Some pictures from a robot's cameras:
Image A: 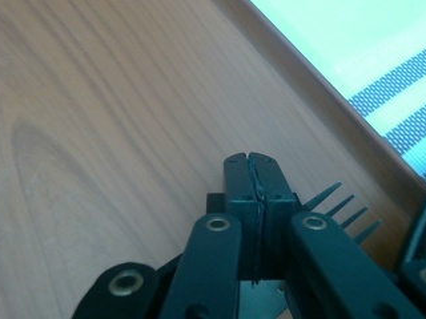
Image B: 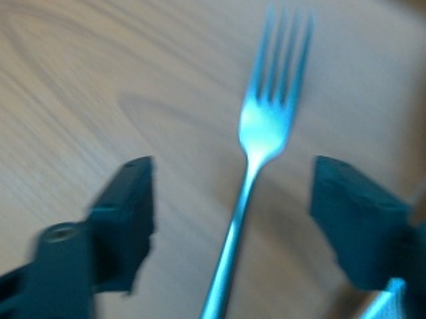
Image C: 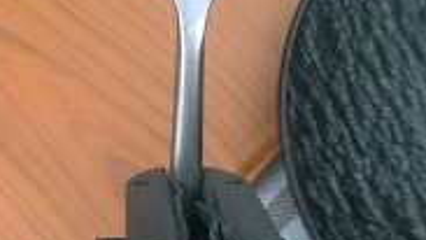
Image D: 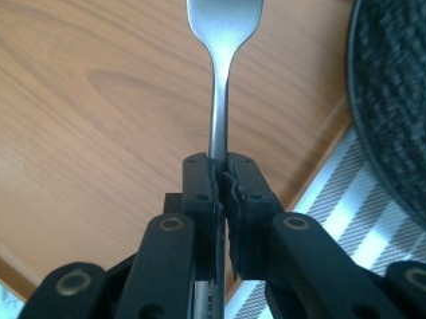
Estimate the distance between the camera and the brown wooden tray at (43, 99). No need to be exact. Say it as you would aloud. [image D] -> nineteen centimetres
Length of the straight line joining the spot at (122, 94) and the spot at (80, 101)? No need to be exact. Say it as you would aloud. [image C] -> two centimetres
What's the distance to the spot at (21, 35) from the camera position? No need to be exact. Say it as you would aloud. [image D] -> nineteen centimetres
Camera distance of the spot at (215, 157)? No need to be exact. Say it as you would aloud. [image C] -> twenty-one centimetres
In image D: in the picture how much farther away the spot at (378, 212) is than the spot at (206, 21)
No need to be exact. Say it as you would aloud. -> eight centimetres
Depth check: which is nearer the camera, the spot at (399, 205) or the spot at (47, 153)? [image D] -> the spot at (399, 205)
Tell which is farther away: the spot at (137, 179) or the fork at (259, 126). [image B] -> the fork at (259, 126)
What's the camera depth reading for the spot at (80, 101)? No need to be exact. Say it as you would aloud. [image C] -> twenty-two centimetres
